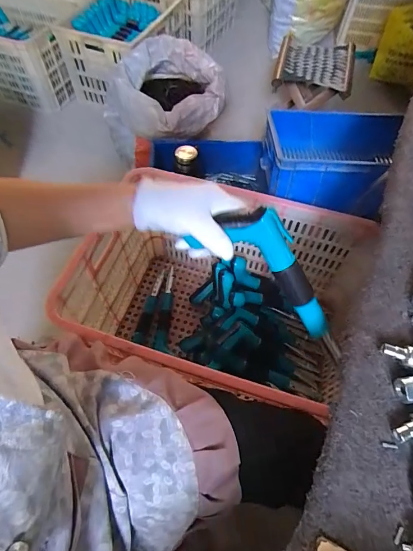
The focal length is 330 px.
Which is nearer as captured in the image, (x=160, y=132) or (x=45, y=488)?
(x=45, y=488)

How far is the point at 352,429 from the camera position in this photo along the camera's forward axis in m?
0.293

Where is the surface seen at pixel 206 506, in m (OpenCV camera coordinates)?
(0.000, 0.291, 0.416)

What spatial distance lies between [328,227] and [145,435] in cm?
57.3

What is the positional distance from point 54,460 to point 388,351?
12.07 inches

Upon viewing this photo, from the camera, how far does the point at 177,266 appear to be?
3.499 feet

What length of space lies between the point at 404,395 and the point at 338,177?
548 millimetres

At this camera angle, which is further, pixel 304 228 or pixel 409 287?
pixel 304 228

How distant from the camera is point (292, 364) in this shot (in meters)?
0.887

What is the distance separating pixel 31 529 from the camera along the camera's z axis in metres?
0.232

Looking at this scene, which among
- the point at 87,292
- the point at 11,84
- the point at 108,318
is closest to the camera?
the point at 87,292

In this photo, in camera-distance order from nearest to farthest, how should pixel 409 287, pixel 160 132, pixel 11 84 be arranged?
pixel 409 287 → pixel 160 132 → pixel 11 84

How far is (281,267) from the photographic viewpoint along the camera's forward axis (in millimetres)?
394

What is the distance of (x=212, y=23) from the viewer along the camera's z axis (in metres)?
1.694

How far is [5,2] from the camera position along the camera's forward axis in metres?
1.747

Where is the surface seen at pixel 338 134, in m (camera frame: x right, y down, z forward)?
(0.381, -0.407, 0.956)

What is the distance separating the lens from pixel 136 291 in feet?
3.316

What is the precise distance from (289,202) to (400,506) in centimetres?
60.0

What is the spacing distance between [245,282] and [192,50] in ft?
2.978

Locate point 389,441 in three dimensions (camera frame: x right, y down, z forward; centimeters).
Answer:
(16.0, 14.5, 28.9)

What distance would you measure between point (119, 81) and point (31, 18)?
0.882 meters

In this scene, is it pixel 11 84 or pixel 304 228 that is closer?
pixel 304 228

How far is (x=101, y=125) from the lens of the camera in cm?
159.8
